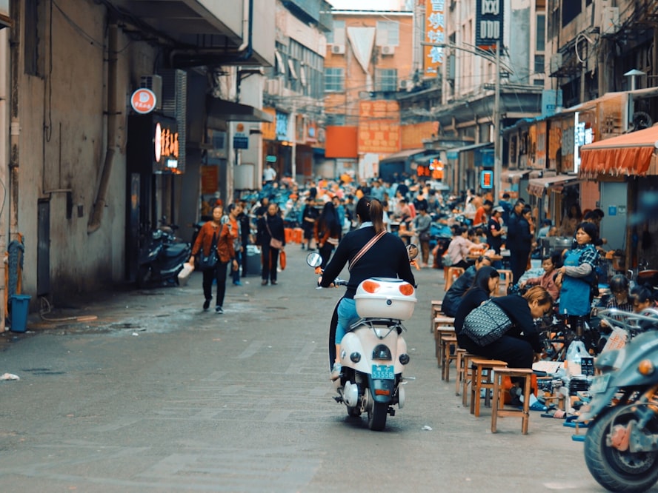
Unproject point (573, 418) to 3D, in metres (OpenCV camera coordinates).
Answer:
(2.22, 1.56, 10.40)

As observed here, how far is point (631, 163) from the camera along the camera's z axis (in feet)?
43.5

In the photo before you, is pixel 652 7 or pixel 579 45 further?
pixel 579 45

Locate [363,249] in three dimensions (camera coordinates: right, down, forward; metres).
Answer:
(0.30, 0.02, 9.81)

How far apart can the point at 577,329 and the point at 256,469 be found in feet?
23.5

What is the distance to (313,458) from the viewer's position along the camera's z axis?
8.09m

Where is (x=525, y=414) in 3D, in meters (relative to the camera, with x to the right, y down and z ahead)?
(1.65, 1.41, 9.60)

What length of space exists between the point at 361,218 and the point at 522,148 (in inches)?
1214

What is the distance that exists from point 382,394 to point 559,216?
84.6 feet

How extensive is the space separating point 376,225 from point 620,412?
333cm

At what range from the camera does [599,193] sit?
25989 millimetres

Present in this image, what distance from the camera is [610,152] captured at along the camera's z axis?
557 inches

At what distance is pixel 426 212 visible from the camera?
3186cm

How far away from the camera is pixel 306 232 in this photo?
3665 centimetres

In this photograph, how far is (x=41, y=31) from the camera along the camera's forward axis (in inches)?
718

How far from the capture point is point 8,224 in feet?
52.8

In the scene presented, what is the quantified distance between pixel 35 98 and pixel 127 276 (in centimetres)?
751

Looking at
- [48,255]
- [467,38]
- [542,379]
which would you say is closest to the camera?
[542,379]

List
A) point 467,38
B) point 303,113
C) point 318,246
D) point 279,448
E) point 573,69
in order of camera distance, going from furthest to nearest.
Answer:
point 303,113, point 467,38, point 573,69, point 318,246, point 279,448

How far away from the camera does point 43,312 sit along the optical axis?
18.1 meters

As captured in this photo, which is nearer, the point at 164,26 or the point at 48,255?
the point at 48,255

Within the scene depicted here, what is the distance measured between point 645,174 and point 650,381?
22.0ft
